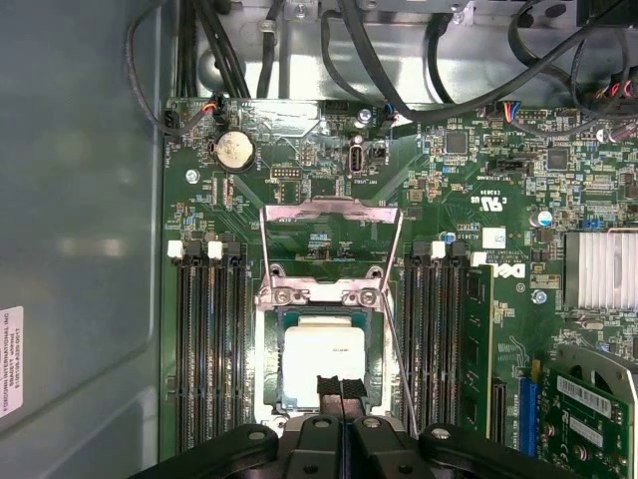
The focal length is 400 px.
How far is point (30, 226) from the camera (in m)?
0.121
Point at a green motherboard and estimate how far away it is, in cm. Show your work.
Position in the image: (477, 189)
Endpoints: (163, 279), (577, 279)
Apparent size = 577 − 163 = 414 px
Actual size ≈ 23.2 cm
Depth = focal length × actual size / apparent size = 400 × 23.2 / 414 = 22.4 cm
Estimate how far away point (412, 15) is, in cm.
23.3
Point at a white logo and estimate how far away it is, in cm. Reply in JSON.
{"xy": [505, 269], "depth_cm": 22.4}
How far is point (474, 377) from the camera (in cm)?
20.5
